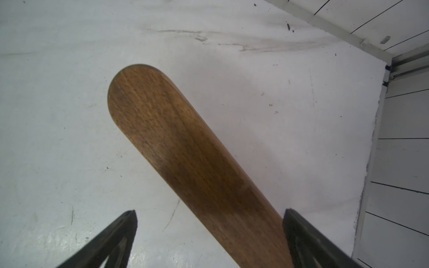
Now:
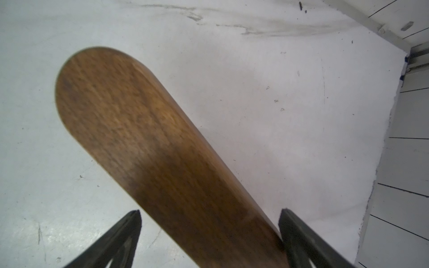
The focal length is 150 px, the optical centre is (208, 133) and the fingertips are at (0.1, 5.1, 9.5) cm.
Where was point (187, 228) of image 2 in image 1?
[197, 195]
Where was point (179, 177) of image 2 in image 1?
[192, 155]
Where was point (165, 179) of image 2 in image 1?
[182, 156]
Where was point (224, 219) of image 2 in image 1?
[226, 188]
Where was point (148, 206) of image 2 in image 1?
[169, 177]
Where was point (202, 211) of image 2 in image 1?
[210, 181]
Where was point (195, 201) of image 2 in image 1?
[204, 173]
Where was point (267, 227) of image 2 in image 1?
[260, 196]
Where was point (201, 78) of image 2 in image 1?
[207, 86]
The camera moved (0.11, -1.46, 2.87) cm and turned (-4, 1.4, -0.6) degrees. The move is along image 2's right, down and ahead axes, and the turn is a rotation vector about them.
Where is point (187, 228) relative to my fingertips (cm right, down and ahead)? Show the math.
Match in image 1: (197, 195)
Lens distortion: small
Corrected for the turn = (197, 195) rotated by (4, -1.4, 0.6) degrees = (193, 183)
Parallax in y = 183 - 228 = -45 px
Pixels from centre = 183 - 133 = 50 px
Depth = (focal length * move down - pixels from centre * move ahead) / parallax = (150 * (-1.46) - 50 * 2.87) / (-45) = (-219 - 143.5) / (-45) = -362.5 / (-45) = 8.1 cm
Right of the camera ~ -1.1 cm
Down from the camera ~ 4.7 cm
Offset = (right, down, depth) - fingertips = (-1.1, 4.7, 8.1) - (0.1, 5.1, 9.5) = (-1.2, -0.4, -1.4) cm
If I closed now, would that point be between the fingertips? yes
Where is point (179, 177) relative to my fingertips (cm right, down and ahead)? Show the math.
Match in image 1: (192, 155)
Lens distortion: small
Corrected for the turn = (192, 155) rotated by (4, -1.4, 0.6) degrees = (188, 144)
Parallax in y = 144 - 177 = -33 px
Pixels from centre = 144 - 133 = 11 px
Depth = (focal length * move down - pixels from centre * move ahead) / parallax = (150 * (-1.46) - 11 * 2.87) / (-33) = (-219 - 31.57) / (-33) = -250.57 / (-33) = 7.6 cm
Right of the camera = (x - centre x) * depth / focal length = (179 - 208) * 7.6 / 150 = -1.5 cm
Down from the camera = (y - centre y) * depth / focal length = (177 - 133) * 7.6 / 150 = 2.2 cm
Offset = (right, down, depth) - fingertips = (-1.5, 2.2, 7.6) - (0.1, 5.1, 9.5) = (-1.6, -2.9, -1.9) cm
If I closed now, would that point be between the fingertips? no
